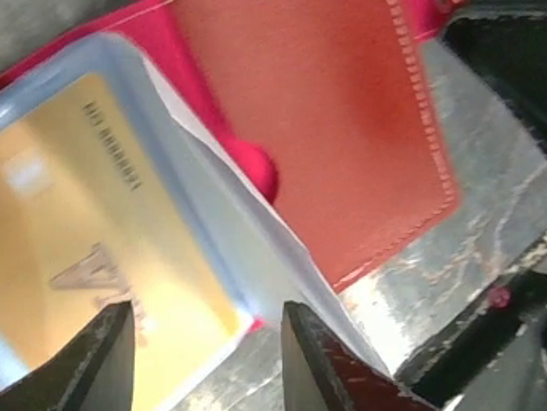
[request] Q: distance between the point at (133, 5) and the point at (405, 284)?
A. 15cm
B. 29cm
C. 7cm
[reply] A
[request] From this vantage point, how far off is the point at (52, 180)?
A. 23cm
B. 11cm
C. 16cm
[reply] C
[request] I need to know which is nearer the camera, the point at (180, 382) or the point at (405, 284).
A. the point at (180, 382)
B. the point at (405, 284)
[reply] A
[request] depth from camera for the point at (133, 5)
A. 8cm
B. 16cm
[reply] B
[request] Determine whether the point at (310, 118) is positioned at a distance of less than 30cm from the camera.
A. No
B. Yes
[reply] B
[request] For this image, is the camera closer to the point at (544, 195) or not, when compared with the point at (326, 231)?
A. No
B. Yes
[reply] A
[request] Measure how far the point at (52, 180) and the point at (326, 231) are from each other.
A. 8cm
B. 5cm
[reply] A
